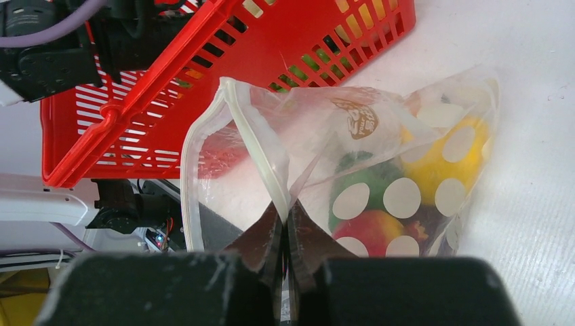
[INFO] the surface at [546, 51] z-depth: 11.1 inches
[INFO] farther from lens, the surface at [134, 161] or the surface at [506, 237]: The surface at [134, 161]
[INFO] the surface at [273, 55] depth value: 11.2 inches
